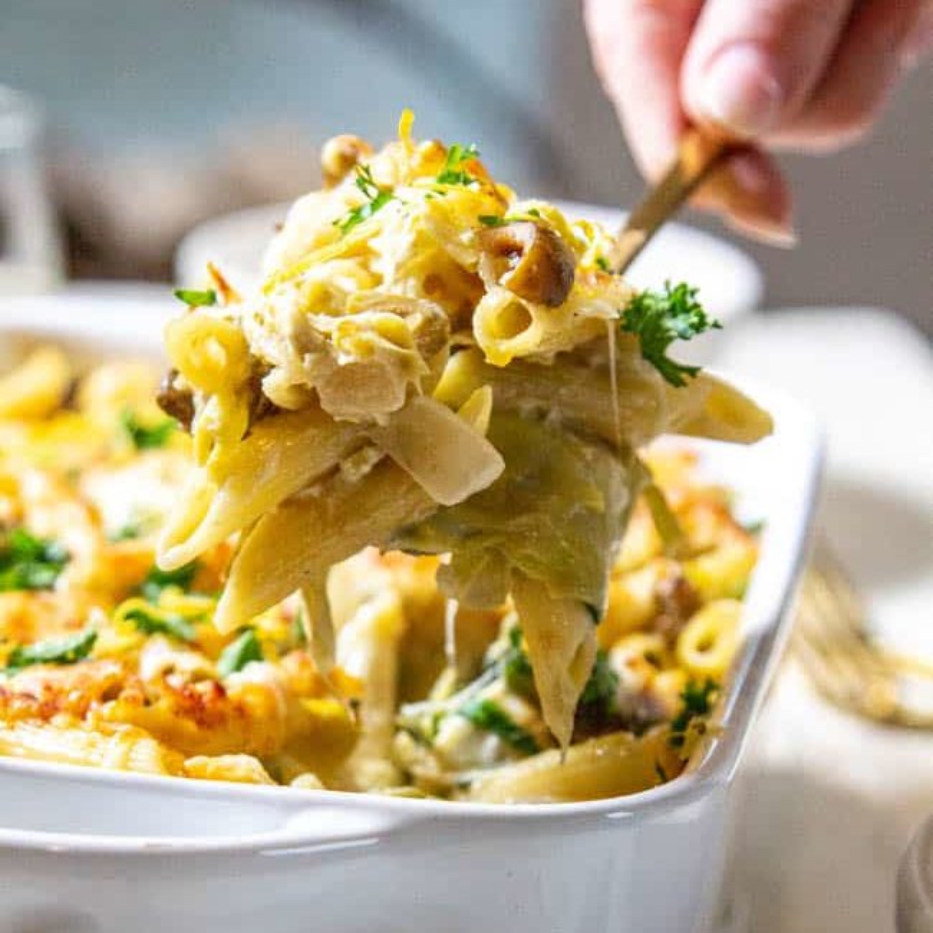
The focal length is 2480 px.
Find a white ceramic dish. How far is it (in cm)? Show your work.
Position in the image: (649, 270)
Opposite edges: (180, 244), (757, 266)
Apparent span = sqrt((757 - 180)**2 + (266 - 244)**2) = 577 px
True span ~ 20.5 cm
Depth = focal length * true span / apparent span = 2480 * 20.5 / 577 = 88.1 cm
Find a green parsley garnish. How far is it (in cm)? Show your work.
Position in the image: (666, 326)
Opposite edges: (665, 283), (675, 385)
Apparent span = sqrt((675 - 665)**2 + (385 - 283)**2) = 102 px
True span ~ 2.4 cm
Depth = focal length * true span / apparent span = 2480 * 2.4 / 102 = 58.4 cm
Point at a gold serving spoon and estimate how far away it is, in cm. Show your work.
Position in the image: (669, 193)
Opposite edges: (610, 264), (716, 137)
Apparent span = sqrt((716 - 610)**2 + (264 - 137)**2) = 165 px
True span ~ 4.5 cm
Depth = focal length * true span / apparent span = 2480 * 4.5 / 165 = 67.6 cm
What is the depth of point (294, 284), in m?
0.533
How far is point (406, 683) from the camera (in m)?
0.639
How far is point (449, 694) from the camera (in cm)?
62.7
